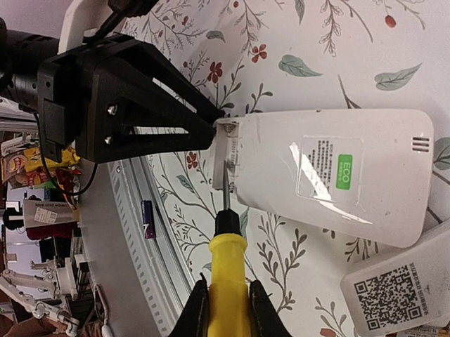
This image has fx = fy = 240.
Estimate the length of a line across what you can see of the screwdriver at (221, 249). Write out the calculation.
Physical size ≈ 1.7 cm
Edges: (209, 249), (245, 249)
Apparent size = 245 − 209 = 36 px
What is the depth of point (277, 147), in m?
0.12
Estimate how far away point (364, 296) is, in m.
0.08
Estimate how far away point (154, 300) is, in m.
0.26
